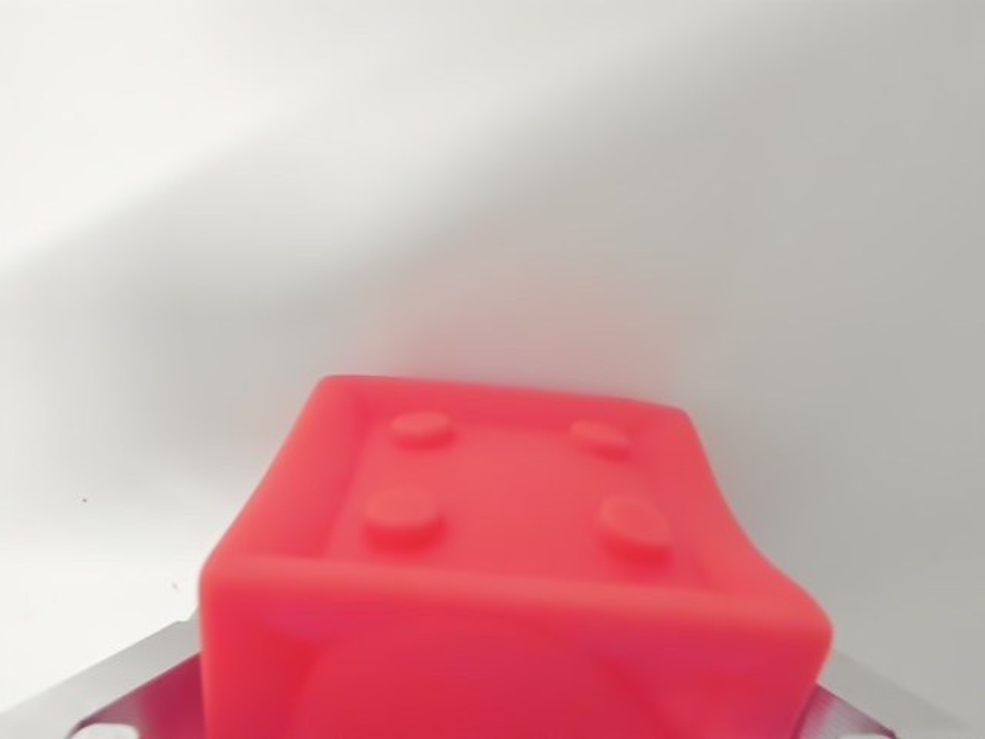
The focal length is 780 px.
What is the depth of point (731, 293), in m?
0.11
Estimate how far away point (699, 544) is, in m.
0.08
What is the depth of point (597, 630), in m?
0.07
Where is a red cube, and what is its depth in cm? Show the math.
Position in the image: (456, 561)
Endpoints: (210, 558), (762, 558)
Span in pixels = 762 - 210 = 552 px
Physical span ≈ 5.3 cm
Distance = focal length * physical span / span in pixels = 780 * 5.3 / 552 = 7.5 cm
